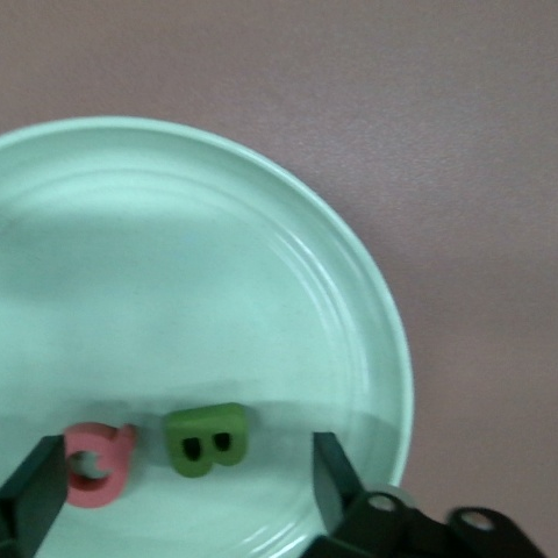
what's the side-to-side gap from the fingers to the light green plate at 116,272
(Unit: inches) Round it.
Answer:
Left 1 inch.
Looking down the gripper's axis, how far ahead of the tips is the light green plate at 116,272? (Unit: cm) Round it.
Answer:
1 centimetre.
